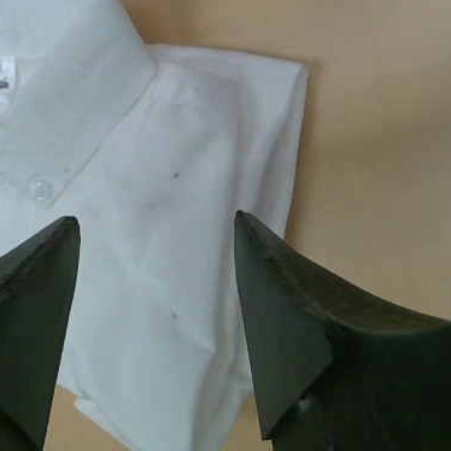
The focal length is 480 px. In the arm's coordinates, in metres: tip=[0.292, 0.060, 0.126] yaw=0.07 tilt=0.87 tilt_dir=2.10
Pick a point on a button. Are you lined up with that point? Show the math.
Button: at (40, 188)
Going straight down, the gripper lands at: (239, 188)
Gap right in the picture ≈ -0.111 m
Gap up in the picture ≈ -0.005 m
Picture right, in the arm's axes = (cos(yaw), sin(yaw)) = (cos(0.07), sin(0.07)) = (0.998, 0.070)
Picture up, in the arm's axes = (-sin(yaw), cos(yaw)) = (-0.070, 0.998)
Move = gap right * picture right + gap up * picture up = -0.111 * (0.998, 0.070) + (-0.005) * (-0.070, 0.998) = (-0.110, -0.013) m
New position = tip + move = (0.292, 0.060) + (-0.110, -0.013) = (0.182, 0.047) m
Distance to move = sqrt((-0.110)^2 + (-0.013)^2) = 0.111 m
Lined up (within 0.02 m)? 0.111 >= 0.02, so no
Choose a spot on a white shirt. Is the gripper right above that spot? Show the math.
White shirt: at (119, 134)
Going straight down, the gripper lands at: (239, 188)
Gap right in the picture ≈ -0.061 m
Gap up in the picture ≈ 0.024 m
Picture right, in the arm's axes = (cos(yaw), sin(yaw)) = (cos(0.07), sin(0.07)) = (0.998, 0.070)
Picture up, in the arm's axes = (-sin(yaw), cos(yaw)) = (-0.070, 0.998)
Move = gap right * picture right + gap up * picture up = -0.061 * (0.998, 0.070) + 0.024 * (-0.070, 0.998) = (-0.063, 0.020) m
New position = tip + move = (0.292, 0.060) + (-0.063, 0.020) = (0.229, 0.080) m
Distance to move = sqrt((-0.063)^2 + 0.020^2) = 0.066 m
Lined up (within 0.02 m)? 0.066 >= 0.02, so no
